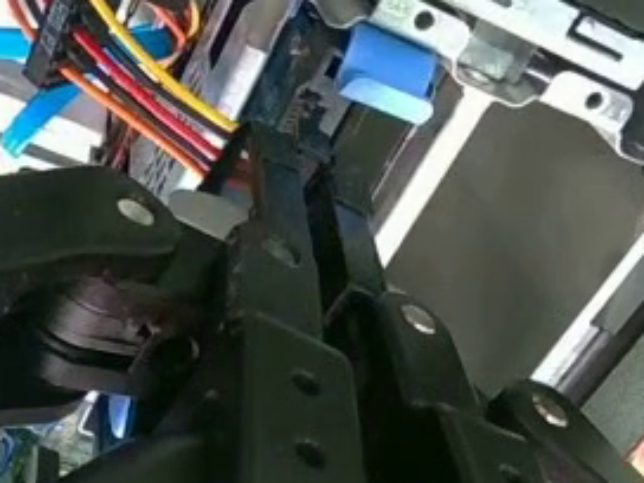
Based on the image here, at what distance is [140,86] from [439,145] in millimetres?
55

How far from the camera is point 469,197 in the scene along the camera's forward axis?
0.281 meters

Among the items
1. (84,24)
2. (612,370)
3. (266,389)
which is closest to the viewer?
(266,389)

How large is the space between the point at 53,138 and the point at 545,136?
16.7 centimetres

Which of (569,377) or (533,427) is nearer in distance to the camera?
(533,427)

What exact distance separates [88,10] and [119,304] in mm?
71

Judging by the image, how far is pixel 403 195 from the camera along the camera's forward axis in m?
0.180

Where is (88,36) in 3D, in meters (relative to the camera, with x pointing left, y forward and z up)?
(0.041, 0.161, 0.036)

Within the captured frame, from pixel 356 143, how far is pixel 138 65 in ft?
0.138

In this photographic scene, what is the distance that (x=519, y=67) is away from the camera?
0.171 m

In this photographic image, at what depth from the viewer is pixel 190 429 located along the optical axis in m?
0.091

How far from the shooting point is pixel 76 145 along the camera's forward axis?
1.060 ft

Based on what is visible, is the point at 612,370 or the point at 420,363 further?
the point at 612,370

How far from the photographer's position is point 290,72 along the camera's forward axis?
169 millimetres

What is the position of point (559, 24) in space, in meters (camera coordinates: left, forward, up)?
(-0.037, 0.151, 0.034)

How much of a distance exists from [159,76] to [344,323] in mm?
58

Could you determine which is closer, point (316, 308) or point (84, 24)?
point (316, 308)

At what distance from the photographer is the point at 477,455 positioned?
9.7 cm

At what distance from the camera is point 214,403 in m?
0.090

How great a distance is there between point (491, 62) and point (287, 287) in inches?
2.88

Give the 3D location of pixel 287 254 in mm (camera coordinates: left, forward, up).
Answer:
(5, 124, -2)

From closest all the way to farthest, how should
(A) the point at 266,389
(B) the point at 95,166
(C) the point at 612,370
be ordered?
(A) the point at 266,389 < (B) the point at 95,166 < (C) the point at 612,370

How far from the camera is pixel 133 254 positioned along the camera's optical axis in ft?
0.347
